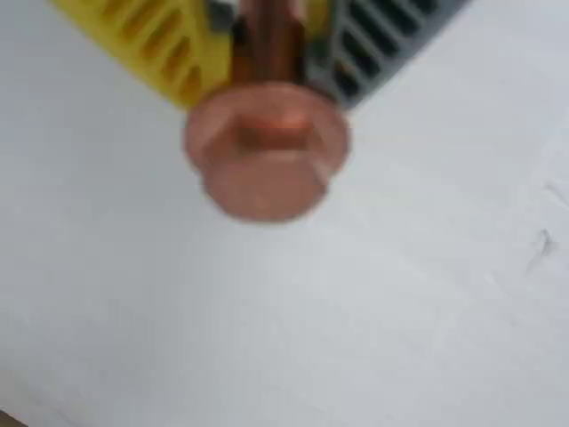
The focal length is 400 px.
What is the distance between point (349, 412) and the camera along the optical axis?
0.210 meters

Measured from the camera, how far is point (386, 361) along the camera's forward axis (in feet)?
0.729

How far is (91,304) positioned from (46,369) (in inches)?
1.43

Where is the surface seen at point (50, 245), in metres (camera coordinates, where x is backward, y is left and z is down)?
(-0.223, 0.123, 0.021)

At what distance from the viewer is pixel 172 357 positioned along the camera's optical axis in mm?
211

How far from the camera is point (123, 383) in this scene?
0.671 ft

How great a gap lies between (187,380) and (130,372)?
0.029 metres

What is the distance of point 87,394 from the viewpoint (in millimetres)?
201

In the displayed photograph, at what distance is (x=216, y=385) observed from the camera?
0.209 m

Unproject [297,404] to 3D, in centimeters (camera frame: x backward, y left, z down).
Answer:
(-20.9, -1.2, 10.1)

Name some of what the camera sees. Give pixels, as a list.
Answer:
- copper bolt [268,164]

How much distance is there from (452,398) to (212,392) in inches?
5.04

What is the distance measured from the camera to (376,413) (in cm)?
21.2

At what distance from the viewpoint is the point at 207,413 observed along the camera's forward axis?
0.203 metres

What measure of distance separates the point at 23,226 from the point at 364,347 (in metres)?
0.197
